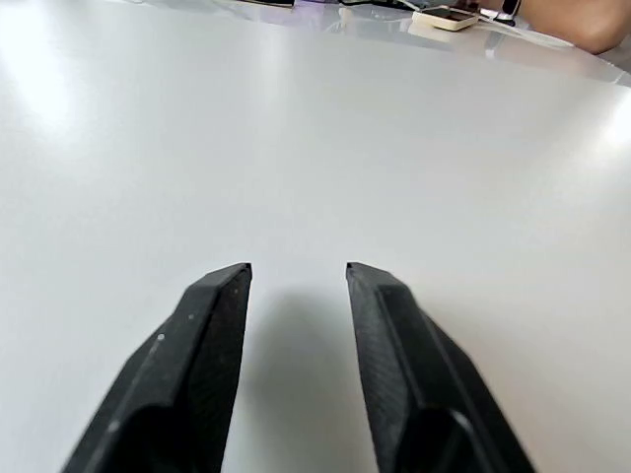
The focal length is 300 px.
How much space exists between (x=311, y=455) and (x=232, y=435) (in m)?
0.02

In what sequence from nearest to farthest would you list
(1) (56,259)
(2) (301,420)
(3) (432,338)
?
(3) (432,338) < (2) (301,420) < (1) (56,259)

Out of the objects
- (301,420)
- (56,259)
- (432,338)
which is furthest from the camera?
(56,259)

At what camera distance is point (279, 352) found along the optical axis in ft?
0.32

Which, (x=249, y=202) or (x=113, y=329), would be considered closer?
(x=113, y=329)

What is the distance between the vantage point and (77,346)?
0.09m

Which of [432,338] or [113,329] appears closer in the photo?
[432,338]

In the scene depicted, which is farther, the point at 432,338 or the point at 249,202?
the point at 249,202

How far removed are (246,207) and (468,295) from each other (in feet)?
0.35

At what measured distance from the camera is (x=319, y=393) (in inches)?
3.51

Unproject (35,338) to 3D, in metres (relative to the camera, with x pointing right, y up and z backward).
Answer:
(-0.087, -0.027, -0.093)

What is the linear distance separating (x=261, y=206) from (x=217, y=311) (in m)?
0.09

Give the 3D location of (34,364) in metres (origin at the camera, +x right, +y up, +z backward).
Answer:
(-0.082, -0.033, -0.088)

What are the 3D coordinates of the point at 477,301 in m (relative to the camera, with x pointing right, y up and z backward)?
(0.068, -0.019, -0.121)

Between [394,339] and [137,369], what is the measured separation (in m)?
0.05

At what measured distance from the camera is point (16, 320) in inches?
3.81

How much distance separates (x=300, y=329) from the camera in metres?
0.10

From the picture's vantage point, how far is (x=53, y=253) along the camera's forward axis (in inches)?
4.61

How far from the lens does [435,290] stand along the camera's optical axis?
0.12 metres

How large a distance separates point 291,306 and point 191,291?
0.04m

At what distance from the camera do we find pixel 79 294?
0.348ft

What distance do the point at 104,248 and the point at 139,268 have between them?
0.02 meters

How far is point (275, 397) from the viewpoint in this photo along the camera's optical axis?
0.286 feet
